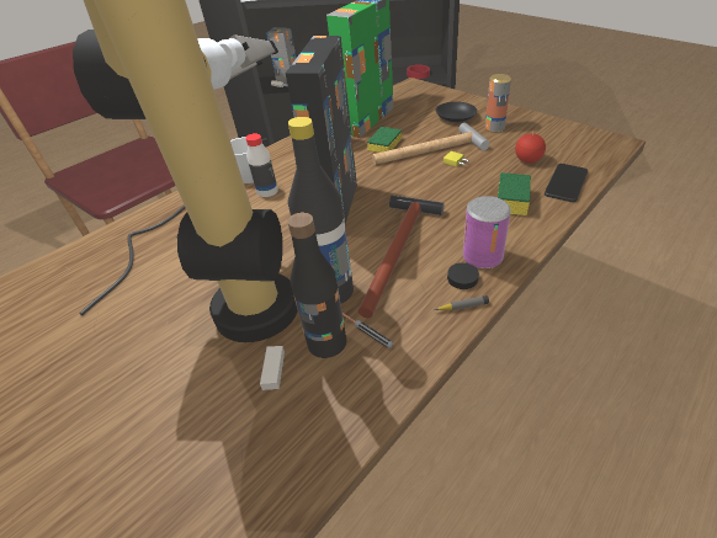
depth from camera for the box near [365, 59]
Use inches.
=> 45.0 in
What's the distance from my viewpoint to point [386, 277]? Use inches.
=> 30.9 in
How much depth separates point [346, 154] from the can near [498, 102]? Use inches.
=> 8.1 in
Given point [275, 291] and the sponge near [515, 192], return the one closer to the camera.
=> Point [275, 291]
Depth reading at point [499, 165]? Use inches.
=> 42.1 in
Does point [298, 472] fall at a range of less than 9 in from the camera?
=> No
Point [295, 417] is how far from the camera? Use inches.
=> 24.7 in
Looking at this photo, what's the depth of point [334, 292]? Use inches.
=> 24.8 in
